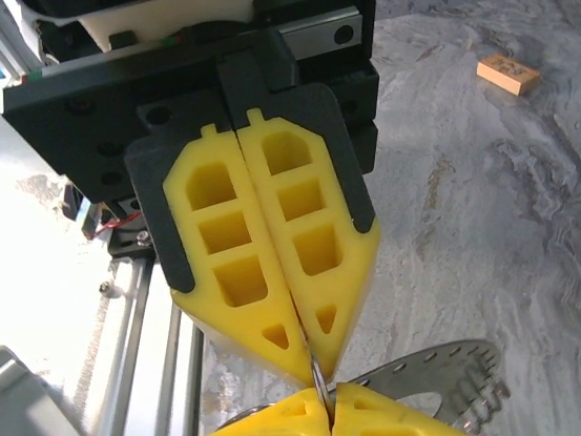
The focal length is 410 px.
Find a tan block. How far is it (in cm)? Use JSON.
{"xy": [501, 70], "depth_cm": 42.9}
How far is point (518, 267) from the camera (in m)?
0.295
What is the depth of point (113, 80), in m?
0.100
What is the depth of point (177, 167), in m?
0.096
